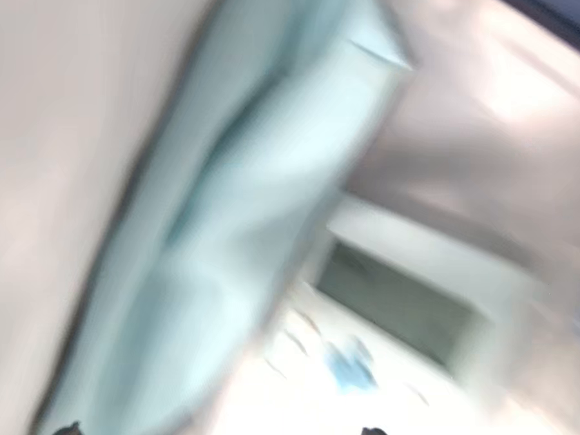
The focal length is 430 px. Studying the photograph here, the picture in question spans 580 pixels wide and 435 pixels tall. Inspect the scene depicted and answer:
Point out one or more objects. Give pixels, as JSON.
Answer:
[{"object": "soft light-blue pouch", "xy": [253, 176]}]

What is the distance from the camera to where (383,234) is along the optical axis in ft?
0.59

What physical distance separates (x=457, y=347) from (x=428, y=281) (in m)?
0.02

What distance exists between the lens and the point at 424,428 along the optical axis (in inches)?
6.33

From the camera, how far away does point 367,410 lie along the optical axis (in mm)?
171

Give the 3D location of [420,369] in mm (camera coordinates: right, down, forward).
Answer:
(44, 50, 164)

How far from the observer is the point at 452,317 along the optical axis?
163 millimetres

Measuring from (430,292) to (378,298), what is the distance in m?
0.02

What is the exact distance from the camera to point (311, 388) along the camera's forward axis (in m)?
0.18

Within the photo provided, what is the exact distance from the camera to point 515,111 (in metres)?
0.16

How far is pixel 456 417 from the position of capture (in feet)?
0.52

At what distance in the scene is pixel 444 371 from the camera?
161mm

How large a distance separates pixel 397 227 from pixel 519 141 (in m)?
0.05

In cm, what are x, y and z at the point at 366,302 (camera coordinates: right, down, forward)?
(2.8, 3.1, 17.7)

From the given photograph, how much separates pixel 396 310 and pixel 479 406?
38 mm
